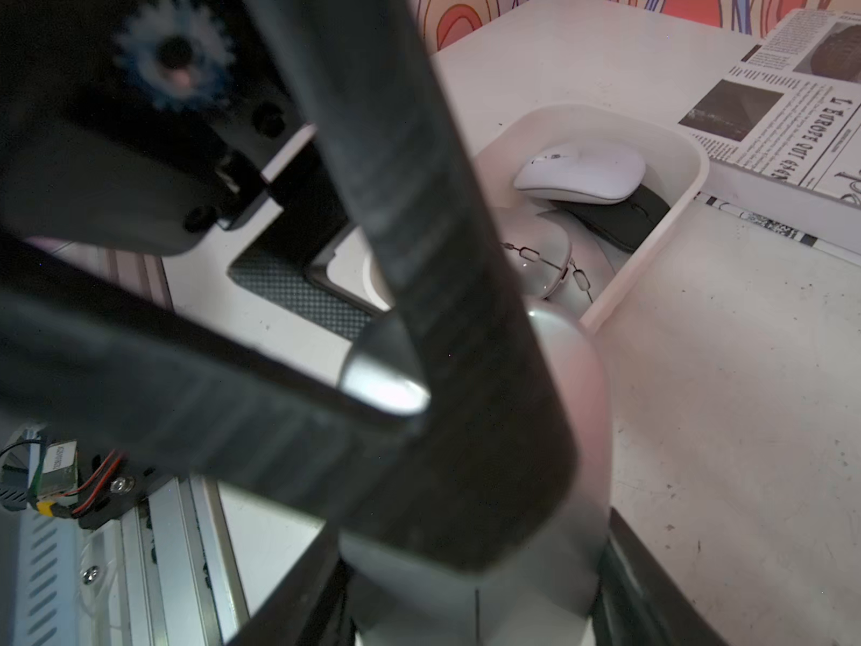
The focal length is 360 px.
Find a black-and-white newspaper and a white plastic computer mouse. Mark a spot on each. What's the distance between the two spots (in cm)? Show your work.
Black-and-white newspaper: pixel (860, 109), depth ≈ 28.8 cm
White plastic computer mouse: pixel (591, 171), depth ≈ 29.7 cm
Difference in the image plane ≈ 21.6 cm
Depth difference = 29.7 − 28.8 = 0.9 cm
Total distance = √(difference in the image plane² + depth difference²) = √(21.6² + 0.9²) = 21.6 cm
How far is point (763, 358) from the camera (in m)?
0.240
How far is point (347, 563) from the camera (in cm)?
7.7
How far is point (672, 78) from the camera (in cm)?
42.3
